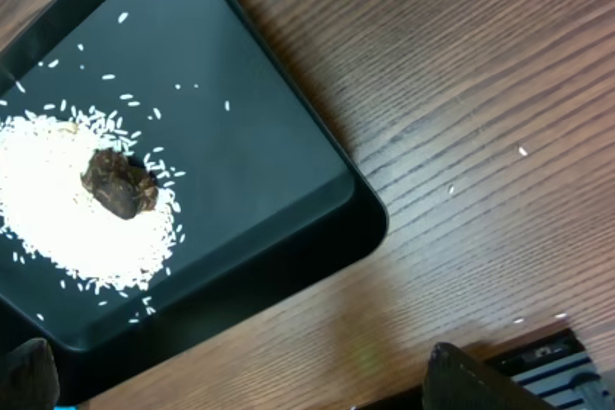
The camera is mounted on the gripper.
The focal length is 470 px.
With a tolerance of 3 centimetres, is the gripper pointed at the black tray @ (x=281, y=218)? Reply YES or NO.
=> NO
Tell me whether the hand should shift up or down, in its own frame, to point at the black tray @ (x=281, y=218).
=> down
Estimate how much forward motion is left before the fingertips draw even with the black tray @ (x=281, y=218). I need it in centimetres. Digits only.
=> 18.4
